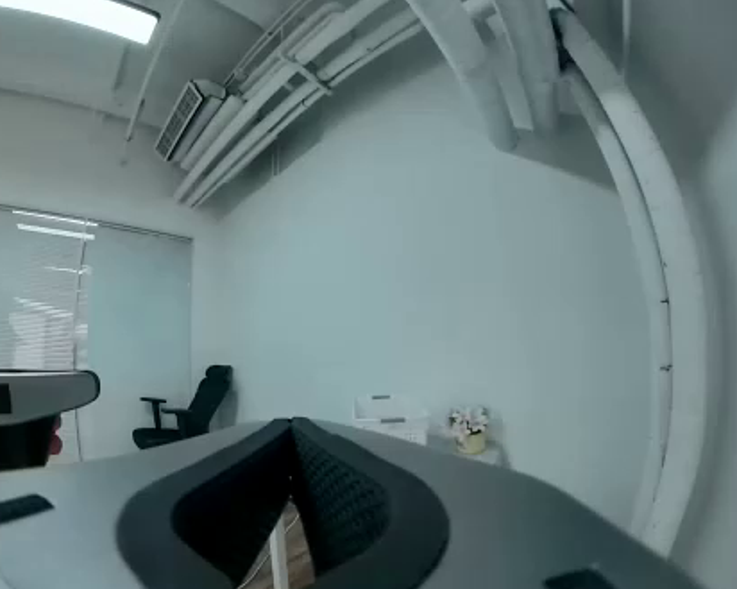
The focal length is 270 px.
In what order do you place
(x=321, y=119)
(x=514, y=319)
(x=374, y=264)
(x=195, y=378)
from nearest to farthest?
1. (x=514, y=319)
2. (x=374, y=264)
3. (x=321, y=119)
4. (x=195, y=378)

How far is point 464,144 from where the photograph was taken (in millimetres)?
1203

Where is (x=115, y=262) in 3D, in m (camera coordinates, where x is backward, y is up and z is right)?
(-1.690, 0.277, -2.197)

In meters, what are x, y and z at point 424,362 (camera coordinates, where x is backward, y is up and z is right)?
(-1.262, -0.310, 0.264)

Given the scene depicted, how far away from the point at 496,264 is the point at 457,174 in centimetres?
45.1

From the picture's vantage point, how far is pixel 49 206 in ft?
3.883

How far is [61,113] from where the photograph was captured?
1168mm

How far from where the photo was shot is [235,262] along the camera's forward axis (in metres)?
2.324

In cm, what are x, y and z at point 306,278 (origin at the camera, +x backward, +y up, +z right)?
(-174.3, 10.6, -40.1)

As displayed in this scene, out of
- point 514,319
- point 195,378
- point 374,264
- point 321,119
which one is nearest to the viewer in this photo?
point 514,319

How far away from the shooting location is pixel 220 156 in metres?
1.863

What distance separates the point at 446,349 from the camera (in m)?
1.215

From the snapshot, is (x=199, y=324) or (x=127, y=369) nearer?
(x=127, y=369)

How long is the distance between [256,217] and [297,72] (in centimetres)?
122.9

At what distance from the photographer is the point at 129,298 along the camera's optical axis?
1.782 meters

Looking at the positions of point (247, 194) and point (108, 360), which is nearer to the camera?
point (108, 360)

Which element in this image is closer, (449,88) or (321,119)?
(449,88)

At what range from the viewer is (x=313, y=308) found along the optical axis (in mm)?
1688

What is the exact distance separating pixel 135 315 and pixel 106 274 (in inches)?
18.21

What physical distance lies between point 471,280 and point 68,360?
2.847m

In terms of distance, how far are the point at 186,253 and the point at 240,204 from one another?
2.496ft

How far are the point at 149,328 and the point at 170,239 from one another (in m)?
0.928

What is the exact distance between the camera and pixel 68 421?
119.8 centimetres
